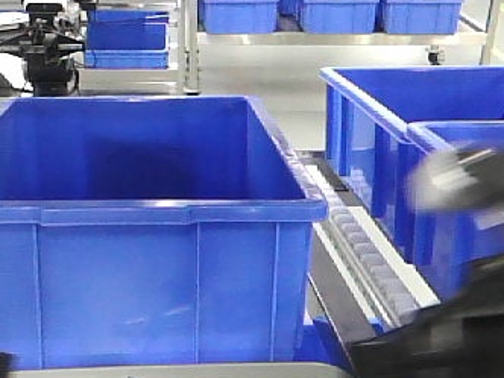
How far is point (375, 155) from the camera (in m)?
1.004
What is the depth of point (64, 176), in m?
1.070
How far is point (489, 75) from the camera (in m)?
1.315
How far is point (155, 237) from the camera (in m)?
0.633
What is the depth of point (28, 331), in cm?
65.1
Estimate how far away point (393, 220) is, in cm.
94.0
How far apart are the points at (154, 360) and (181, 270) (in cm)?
8.8
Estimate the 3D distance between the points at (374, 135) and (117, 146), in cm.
35.6
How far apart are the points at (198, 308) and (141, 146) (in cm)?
44.8
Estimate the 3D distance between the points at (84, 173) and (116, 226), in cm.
45.8
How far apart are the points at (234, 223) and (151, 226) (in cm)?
7.0
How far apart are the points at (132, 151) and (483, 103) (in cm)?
65.4
